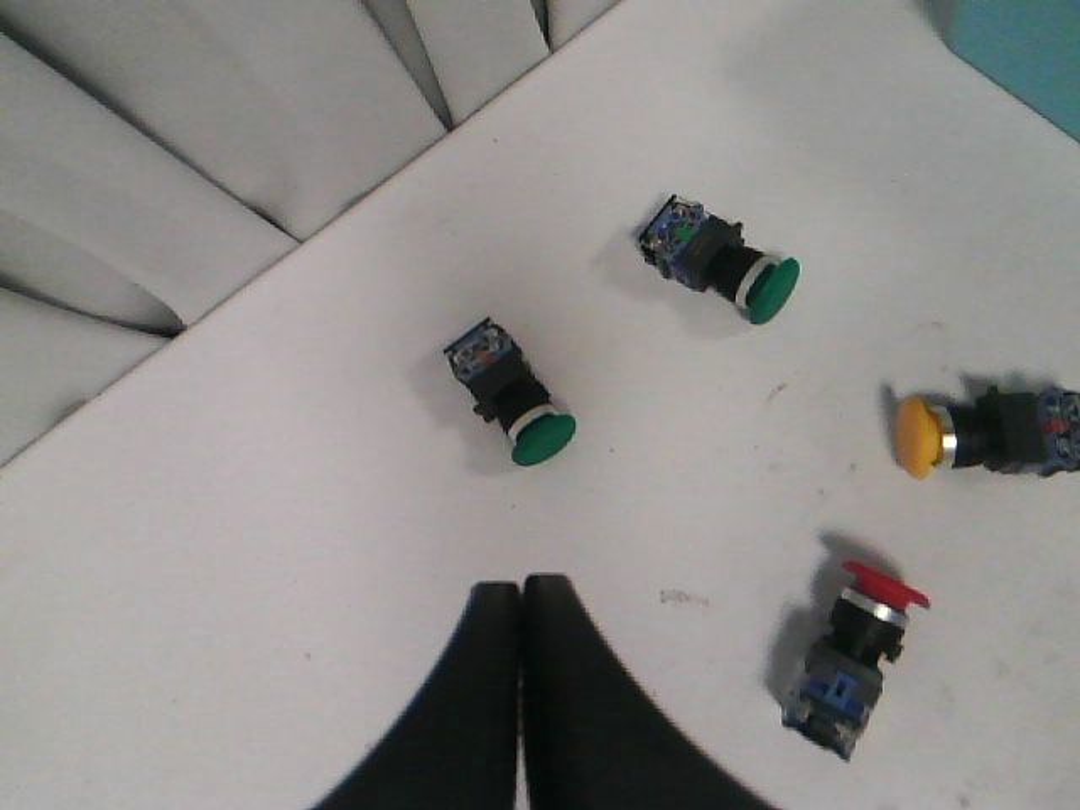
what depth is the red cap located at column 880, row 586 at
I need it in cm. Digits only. 36.0
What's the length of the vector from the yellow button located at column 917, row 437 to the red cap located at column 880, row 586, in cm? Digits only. 7.2
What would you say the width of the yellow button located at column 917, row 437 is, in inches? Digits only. 0.9
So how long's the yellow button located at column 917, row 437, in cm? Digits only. 3.7
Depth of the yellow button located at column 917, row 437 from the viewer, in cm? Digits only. 38.3
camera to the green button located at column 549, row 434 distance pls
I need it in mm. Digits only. 410
